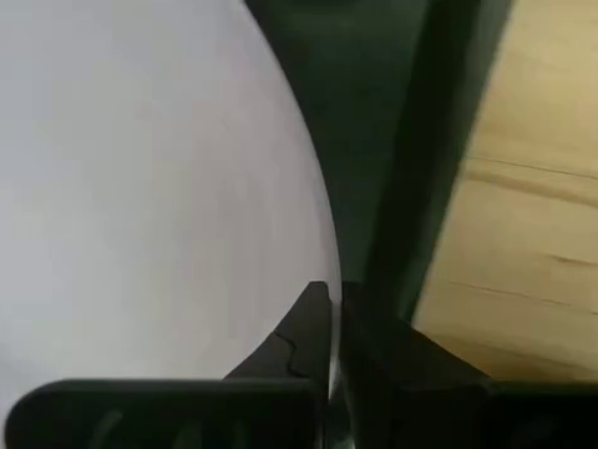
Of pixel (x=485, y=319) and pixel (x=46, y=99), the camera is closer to pixel (x=46, y=99).
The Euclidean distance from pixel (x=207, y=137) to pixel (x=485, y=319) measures 0.149 meters.
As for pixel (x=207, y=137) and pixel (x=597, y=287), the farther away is pixel (x=597, y=287).
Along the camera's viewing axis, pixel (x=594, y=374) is 0.192 meters out.
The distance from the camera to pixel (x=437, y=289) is 0.188 meters.
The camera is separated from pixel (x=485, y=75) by 0.149 meters.
